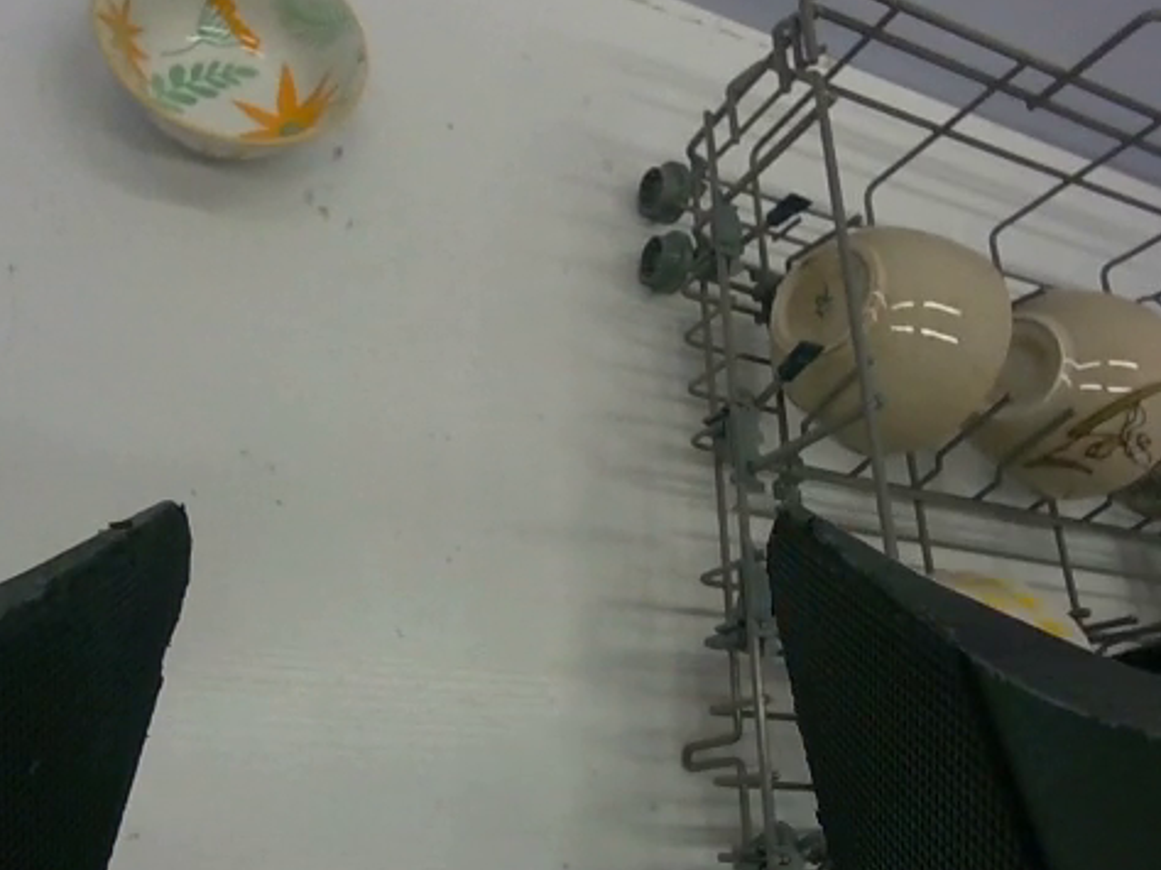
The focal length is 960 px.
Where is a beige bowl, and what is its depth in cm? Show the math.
Location: (1096, 378)
Opposite edges: (1056, 496), (1120, 301)
Apparent size = √((1120 − 1056)² + (496 − 301)²) = 205 px
Actual size ≈ 10.7 cm
Distance from the camera = focal length × actual size ÷ apparent size = 960 × 10.7 ÷ 205 = 50.1 cm
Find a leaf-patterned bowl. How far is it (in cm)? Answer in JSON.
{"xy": [224, 33], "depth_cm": 46.9}
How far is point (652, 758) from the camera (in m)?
0.433
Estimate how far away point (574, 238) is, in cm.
53.0
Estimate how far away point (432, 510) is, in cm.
43.6
